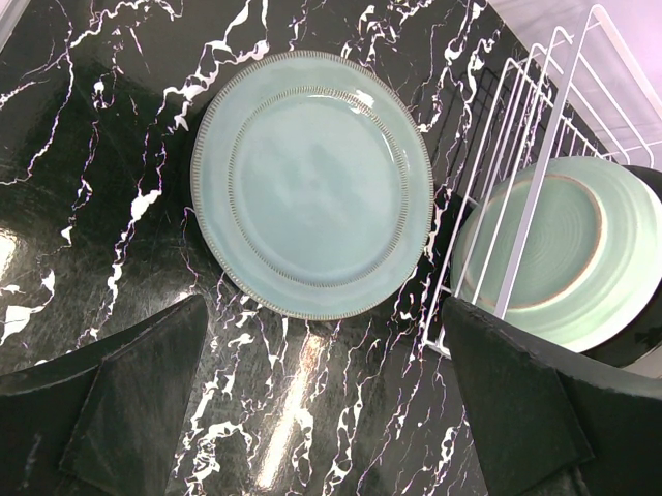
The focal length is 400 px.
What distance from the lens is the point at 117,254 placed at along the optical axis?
290 millimetres

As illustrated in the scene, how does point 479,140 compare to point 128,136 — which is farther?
point 479,140

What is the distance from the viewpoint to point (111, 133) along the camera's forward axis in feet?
0.932

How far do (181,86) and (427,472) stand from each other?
1.589 feet

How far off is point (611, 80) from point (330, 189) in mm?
442

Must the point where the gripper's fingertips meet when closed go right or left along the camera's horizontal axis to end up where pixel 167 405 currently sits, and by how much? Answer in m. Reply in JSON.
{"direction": "left", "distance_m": 0.044}

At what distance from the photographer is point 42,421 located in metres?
0.063

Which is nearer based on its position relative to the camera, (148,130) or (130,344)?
(130,344)

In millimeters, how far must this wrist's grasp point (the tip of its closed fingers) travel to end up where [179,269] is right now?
203

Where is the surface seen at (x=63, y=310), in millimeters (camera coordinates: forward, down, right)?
(274, 40, -185)

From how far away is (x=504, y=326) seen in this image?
0.110 metres

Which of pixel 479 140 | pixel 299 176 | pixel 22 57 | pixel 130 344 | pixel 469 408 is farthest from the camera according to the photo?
pixel 479 140

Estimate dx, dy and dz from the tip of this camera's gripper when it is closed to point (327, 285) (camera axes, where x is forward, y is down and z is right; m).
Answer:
(0.191, 0.009, -0.002)

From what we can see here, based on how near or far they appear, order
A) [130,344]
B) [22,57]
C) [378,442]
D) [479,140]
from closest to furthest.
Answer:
[130,344] < [22,57] < [378,442] < [479,140]

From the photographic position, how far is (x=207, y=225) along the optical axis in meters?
0.286

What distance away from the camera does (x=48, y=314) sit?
27.0 centimetres

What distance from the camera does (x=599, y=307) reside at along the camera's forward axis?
31.2 cm

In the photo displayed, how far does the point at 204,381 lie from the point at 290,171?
18.7cm

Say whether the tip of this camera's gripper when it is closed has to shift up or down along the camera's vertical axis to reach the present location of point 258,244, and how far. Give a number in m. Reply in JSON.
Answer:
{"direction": "up", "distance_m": 0.025}

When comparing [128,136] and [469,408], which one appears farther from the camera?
[128,136]

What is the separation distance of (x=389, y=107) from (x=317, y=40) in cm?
9.2

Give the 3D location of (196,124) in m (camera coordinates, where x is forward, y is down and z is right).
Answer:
(0.315, -0.100, -0.107)

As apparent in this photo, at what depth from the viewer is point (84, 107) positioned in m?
0.275

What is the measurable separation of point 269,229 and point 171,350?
217 millimetres

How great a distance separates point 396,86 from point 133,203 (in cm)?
28.4

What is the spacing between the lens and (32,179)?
0.262m

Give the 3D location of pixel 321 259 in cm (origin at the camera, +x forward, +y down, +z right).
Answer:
(34.5, 0.7, -1.0)
